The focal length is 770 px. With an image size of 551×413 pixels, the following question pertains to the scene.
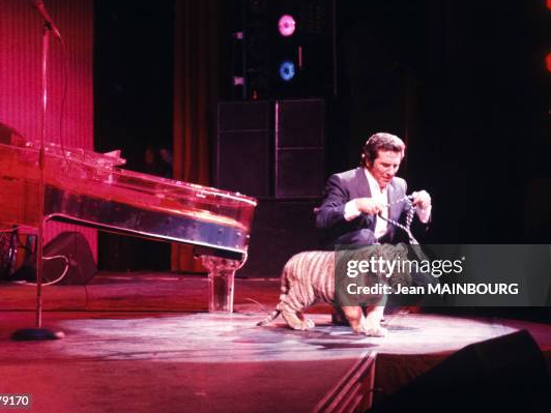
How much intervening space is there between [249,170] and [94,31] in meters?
3.67

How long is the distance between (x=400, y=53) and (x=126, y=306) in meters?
3.19

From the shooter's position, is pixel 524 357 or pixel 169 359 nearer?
pixel 524 357

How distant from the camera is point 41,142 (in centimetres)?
368

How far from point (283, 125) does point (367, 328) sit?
4.52 m

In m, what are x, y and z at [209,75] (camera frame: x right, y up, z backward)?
(-0.85, 1.70, -9.98)

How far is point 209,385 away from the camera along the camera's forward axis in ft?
8.78

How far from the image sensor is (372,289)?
160 inches

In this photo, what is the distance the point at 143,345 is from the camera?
3721 millimetres

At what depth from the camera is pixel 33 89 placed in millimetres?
9967

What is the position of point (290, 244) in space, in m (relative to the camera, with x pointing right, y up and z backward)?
(0.16, -0.41, -8.29)

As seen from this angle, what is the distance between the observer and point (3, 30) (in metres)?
9.55

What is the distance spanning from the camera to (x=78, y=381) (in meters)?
2.76

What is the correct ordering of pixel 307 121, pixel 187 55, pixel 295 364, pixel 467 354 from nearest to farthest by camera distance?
1. pixel 467 354
2. pixel 295 364
3. pixel 307 121
4. pixel 187 55

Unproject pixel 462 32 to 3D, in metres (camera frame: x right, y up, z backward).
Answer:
(1.38, 1.28, -5.69)

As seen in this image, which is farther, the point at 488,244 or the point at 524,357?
the point at 488,244

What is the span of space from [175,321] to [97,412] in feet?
8.47

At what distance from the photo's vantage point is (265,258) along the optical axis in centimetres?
842

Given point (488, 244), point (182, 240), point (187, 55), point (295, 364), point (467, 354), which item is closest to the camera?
point (467, 354)

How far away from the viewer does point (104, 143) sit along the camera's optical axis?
1061 cm

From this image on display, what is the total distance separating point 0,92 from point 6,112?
25cm

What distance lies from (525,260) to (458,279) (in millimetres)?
814
